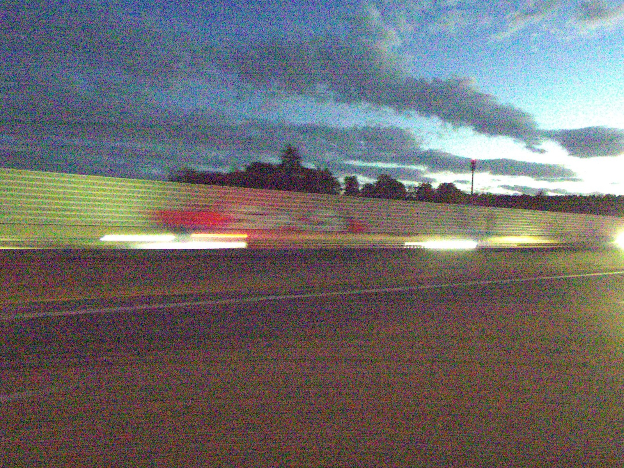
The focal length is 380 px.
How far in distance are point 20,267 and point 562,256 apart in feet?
61.6

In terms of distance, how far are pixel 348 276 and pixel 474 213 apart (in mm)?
35850

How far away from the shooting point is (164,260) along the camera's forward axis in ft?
28.3

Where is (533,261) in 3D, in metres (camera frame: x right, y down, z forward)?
(9.04, 1.09, 15.32)

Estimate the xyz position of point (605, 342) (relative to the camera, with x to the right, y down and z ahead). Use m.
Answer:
(4.17, 1.48, 5.28)

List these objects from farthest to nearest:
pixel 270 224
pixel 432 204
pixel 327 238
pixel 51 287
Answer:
1. pixel 432 204
2. pixel 327 238
3. pixel 270 224
4. pixel 51 287

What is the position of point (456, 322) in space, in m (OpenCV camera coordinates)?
(2.45, 1.45, 6.43)

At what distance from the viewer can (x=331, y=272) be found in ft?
35.1

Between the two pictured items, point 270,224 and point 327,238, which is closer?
point 270,224

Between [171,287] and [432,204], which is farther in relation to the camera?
[432,204]

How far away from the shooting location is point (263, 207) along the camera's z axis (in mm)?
30215

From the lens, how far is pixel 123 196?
25583 mm

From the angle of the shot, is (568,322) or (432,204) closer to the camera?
(568,322)

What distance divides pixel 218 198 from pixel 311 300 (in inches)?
858

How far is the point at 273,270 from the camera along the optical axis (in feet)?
32.5

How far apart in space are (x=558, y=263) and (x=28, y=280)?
1811cm

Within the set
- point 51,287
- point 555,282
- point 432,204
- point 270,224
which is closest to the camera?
point 51,287

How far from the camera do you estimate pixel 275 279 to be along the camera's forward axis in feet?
32.2

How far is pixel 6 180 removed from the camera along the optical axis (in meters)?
22.8

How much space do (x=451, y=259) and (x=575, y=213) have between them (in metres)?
51.3

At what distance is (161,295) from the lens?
849cm

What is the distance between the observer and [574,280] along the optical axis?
12.2 m

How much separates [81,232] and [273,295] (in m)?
20.7
